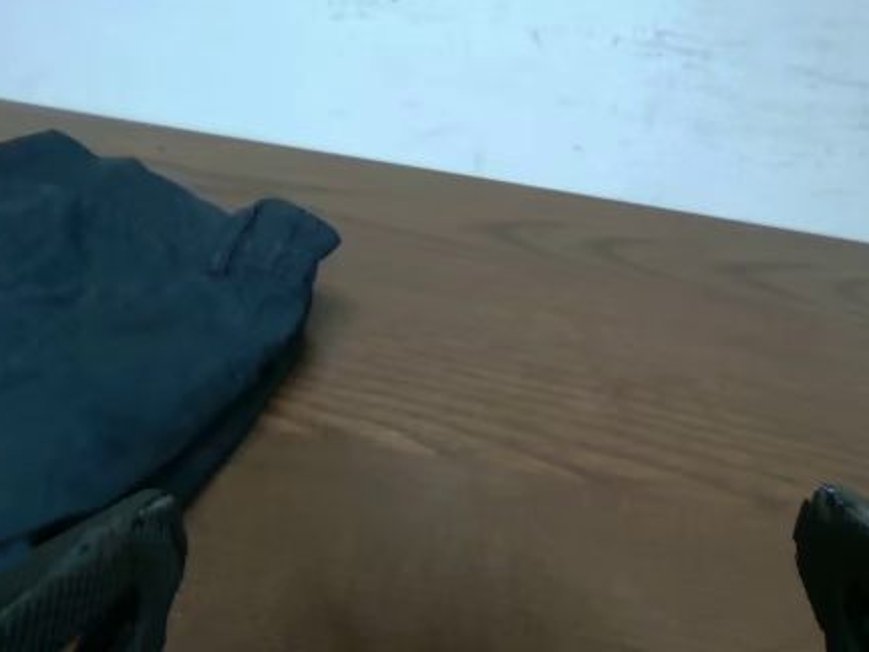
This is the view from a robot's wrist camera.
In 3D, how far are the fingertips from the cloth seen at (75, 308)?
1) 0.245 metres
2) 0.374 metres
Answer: 1)
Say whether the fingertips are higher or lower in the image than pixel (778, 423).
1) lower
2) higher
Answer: 1)
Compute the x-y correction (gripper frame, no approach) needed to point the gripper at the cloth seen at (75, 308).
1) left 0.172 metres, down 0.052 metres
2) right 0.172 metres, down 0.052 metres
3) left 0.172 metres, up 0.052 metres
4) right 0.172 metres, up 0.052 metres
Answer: 1)
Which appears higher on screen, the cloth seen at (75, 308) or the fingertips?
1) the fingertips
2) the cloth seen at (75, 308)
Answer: 2)
